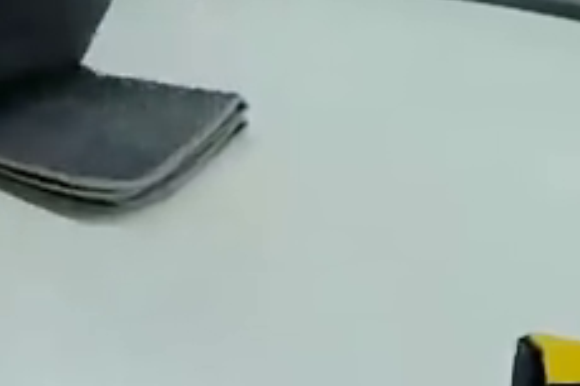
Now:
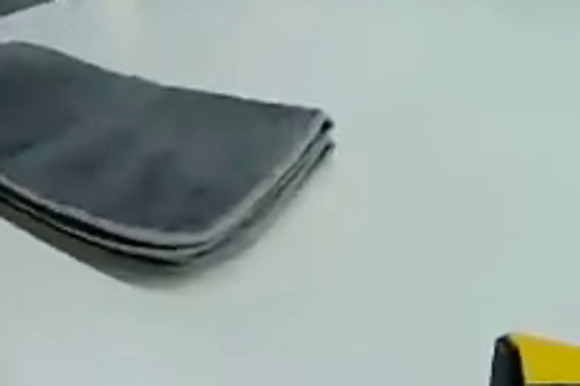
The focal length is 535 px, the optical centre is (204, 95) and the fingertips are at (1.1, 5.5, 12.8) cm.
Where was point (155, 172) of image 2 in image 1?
[92, 138]
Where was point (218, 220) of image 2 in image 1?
[144, 171]
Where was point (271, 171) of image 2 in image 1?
[192, 138]
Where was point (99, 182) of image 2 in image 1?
[43, 142]
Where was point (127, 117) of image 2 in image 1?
[70, 96]
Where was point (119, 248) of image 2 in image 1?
[60, 191]
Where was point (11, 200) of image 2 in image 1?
out of view
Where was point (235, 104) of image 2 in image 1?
[165, 89]
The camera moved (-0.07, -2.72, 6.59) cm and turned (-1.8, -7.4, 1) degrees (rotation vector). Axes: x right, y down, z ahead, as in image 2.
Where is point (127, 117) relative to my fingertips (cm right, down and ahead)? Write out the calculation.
Same point in image 1: (70, 96)
Lens distortion: small
Without the rotation = (70, 96) rotated by (1.8, 7.4, -1) degrees = (141, 81)
Disparity in y = 81 - 117 = -36 px
Pixels from centre = 81 - 95 = -14 px
Depth = (focal length × move down - pixels from centre × move ahead) / disparity = (535 × (-2.72) - (-14) × 6.59) / (-36) = (-1455.2 - (-92.26)) / (-36) = -1362.94 / (-36) = 37.9 cm
Right of the camera = (x - centre x) × depth / focal length = (127 - 204) × 37.9 / 535 = -5.5 cm
Down from the camera = (y - centre y) × depth / focal length = (117 - 95) × 37.9 / 535 = 1.6 cm
From the fingertips = (right, down, depth) - fingertips = (-5.5, 1.6, 37.9) - (1.1, 5.5, 12.8) = (-6.6, -3.9, 25.1) cm
Between the fingers? no
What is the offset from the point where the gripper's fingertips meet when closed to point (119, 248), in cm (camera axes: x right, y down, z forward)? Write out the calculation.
Same point in image 1: (60, 191)
Lens distortion: small
Without the rotation = (60, 191) rotated by (1.8, 7.4, -1) degrees = (134, 173)
Disparity in y = 173 - 248 = -75 px
Pixels from centre = 173 - 95 = 78 px
Depth = (focal length × move down - pixels from centre × move ahead) / disparity = (535 × (-2.72) - 78 × 6.59) / (-75) = (-1455.2 - 514.02) / (-75) = -1969.22 / (-75) = 26.3 cm
Right of the camera ≈ -4.3 cm
Down from the camera ≈ 7.8 cm
From the fingertips = (right, down, depth) - fingertips = (-4.3, 7.8, 26.3) - (1.1, 5.5, 12.8) = (-5.4, 2.3, 13.5) cm
Between the fingers? no
